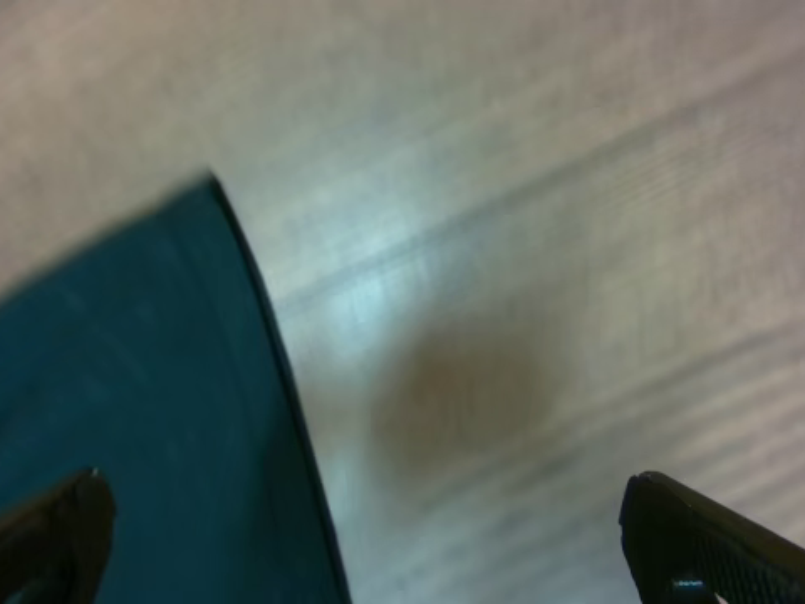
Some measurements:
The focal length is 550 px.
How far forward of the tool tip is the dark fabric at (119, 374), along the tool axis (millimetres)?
110mm
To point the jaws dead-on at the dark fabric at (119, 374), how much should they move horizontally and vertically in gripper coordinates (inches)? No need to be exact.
left: 4in; down: 2in
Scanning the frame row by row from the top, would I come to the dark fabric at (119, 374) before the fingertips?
yes
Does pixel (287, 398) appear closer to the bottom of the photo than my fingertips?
no
